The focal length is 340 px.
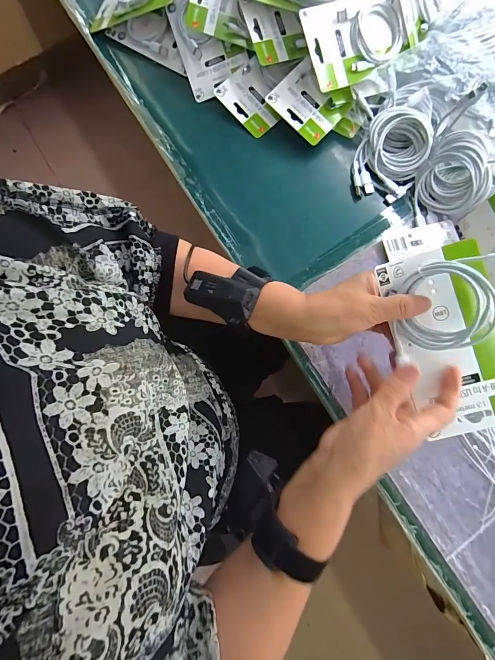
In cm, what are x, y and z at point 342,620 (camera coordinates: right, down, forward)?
(46.6, 137.1, 174.0)

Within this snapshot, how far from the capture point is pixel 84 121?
148.1cm

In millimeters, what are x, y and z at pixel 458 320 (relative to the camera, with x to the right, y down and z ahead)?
(206, -11, 313)

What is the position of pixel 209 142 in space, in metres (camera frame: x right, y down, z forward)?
(-0.058, -0.295, 0.502)

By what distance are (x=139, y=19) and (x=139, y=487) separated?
68.6 centimetres

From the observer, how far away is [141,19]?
52.2 centimetres

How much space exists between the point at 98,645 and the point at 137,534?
0.157 feet

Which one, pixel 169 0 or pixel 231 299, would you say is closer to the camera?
pixel 231 299

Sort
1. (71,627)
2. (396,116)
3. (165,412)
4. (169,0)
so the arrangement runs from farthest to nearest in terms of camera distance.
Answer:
(169,0), (396,116), (165,412), (71,627)

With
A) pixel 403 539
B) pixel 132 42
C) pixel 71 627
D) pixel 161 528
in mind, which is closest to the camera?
pixel 71 627

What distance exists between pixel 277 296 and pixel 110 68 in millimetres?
506

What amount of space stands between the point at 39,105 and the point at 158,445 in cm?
176.3

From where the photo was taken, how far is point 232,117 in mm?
498

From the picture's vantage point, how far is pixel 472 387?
0.319 m

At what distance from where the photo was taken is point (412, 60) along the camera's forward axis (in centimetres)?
40.4

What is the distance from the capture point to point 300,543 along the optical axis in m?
0.288

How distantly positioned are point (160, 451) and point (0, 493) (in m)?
0.105

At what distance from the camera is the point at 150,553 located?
8.54 inches

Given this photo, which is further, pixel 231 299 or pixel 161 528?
pixel 231 299

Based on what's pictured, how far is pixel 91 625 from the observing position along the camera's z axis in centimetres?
18.5

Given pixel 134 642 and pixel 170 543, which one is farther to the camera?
pixel 170 543

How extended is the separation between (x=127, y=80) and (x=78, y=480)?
0.598 metres

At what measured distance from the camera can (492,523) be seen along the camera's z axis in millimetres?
381
